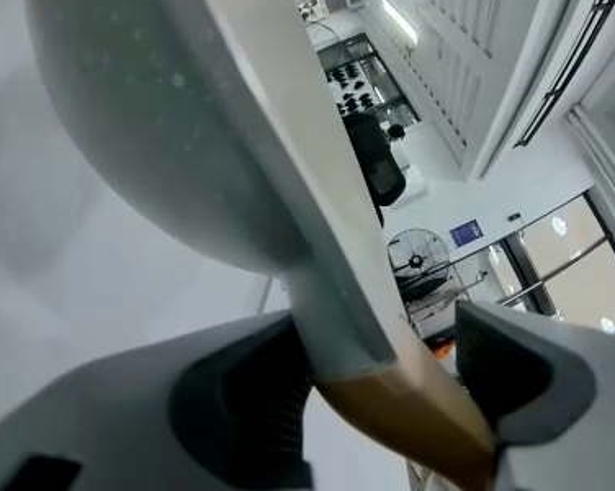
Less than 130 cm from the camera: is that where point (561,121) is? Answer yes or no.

no

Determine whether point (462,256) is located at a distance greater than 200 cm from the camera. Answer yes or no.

yes

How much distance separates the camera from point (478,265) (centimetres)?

I'd estimate 325.0 cm.

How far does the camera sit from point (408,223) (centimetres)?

352.4 cm or so.

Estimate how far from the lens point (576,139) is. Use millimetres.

Roughly 2380 mm from the viewpoint.

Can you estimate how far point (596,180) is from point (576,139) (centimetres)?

Just about 86.8 cm.

